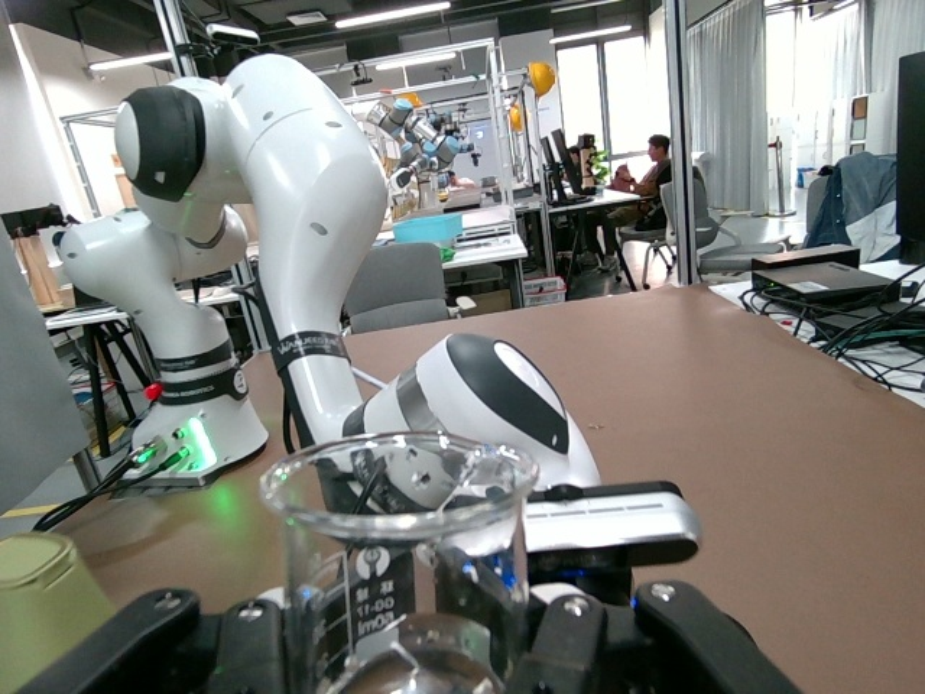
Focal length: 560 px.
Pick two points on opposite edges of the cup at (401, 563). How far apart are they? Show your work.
True span ~ 4.5 cm
Opposite edges: (286, 563), (525, 563)
Span in pixels = 525 - 286 = 239 px
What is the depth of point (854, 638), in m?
0.426
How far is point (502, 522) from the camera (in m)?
0.102
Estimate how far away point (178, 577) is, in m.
0.627
